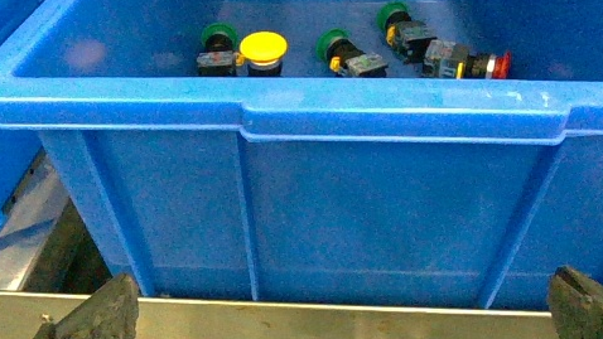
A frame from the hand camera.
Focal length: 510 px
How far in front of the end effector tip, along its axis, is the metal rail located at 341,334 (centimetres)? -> 12.6 cm.
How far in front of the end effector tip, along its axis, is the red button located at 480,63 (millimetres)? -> 365 mm.
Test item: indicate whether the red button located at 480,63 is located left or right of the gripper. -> Right.
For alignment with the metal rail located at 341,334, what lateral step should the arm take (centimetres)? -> Right by 2.2 cm.
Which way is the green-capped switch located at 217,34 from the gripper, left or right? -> Left.
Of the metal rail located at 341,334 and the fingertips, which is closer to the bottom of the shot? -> The metal rail located at 341,334.
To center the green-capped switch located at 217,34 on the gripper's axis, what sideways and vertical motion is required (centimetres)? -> Left by 7.8 cm, then down by 6.2 cm.
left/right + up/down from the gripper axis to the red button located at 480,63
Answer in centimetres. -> Right by 16.6 cm, then down by 6.9 cm.
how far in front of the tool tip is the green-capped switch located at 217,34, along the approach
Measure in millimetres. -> 436 mm.
